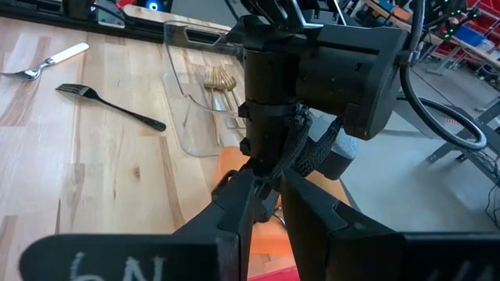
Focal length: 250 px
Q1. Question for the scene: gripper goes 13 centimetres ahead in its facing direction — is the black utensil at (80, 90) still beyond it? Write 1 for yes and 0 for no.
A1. 1

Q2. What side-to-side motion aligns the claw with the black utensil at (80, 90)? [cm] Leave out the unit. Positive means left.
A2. 27.7

